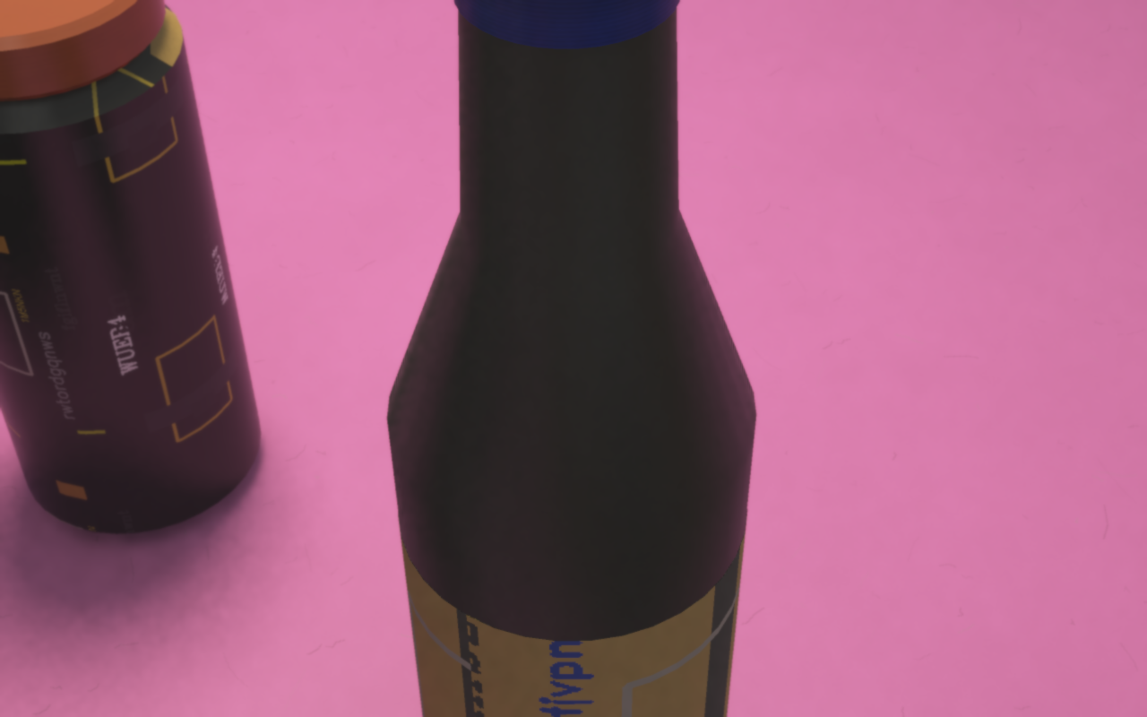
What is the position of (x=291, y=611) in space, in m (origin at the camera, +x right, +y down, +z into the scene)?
(-0.071, 0.064, 0.402)

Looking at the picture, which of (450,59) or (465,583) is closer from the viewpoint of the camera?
(465,583)

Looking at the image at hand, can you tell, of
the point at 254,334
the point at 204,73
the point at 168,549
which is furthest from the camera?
the point at 204,73

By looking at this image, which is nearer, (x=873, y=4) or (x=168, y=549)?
(x=168, y=549)

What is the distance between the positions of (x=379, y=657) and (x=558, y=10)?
0.235m

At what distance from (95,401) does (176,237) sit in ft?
0.154

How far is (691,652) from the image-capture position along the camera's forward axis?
266mm

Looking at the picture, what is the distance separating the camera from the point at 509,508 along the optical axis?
236 millimetres

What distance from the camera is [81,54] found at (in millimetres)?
326

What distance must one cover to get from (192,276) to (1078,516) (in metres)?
0.238

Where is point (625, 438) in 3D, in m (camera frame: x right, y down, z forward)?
(0.007, 0.012, 0.231)

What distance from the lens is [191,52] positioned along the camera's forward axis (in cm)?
59.7

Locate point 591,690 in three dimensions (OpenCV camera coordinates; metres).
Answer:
(0.003, 0.055, 0.261)

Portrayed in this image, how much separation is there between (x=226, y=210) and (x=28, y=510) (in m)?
0.136

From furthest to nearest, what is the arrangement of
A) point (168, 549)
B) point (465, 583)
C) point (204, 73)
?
point (204, 73), point (168, 549), point (465, 583)

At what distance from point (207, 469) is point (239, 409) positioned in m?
0.018

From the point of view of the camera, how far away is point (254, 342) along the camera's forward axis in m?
0.477

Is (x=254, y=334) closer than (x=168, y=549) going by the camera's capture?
No

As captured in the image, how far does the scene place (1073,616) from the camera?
399mm

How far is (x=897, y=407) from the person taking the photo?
45.5 cm

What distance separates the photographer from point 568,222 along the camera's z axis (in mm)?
214

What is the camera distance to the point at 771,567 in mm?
411

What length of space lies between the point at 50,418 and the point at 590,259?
0.704ft
